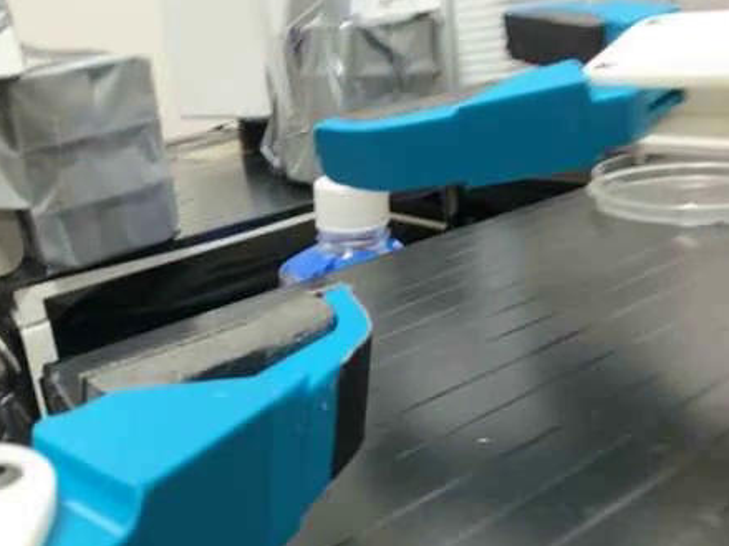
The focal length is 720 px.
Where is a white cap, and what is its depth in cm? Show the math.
Location: (347, 210)
Endpoints: (315, 205), (388, 205)
Size in the image = 388 - 315 = 73 px
Actual size ≈ 3.9 cm
Distance from the camera = focal length * actual size / size in the image = 720 * 3.9 / 73 = 38.5 cm
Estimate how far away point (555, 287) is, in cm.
28.9
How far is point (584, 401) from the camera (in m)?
0.208
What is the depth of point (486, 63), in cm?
49.9
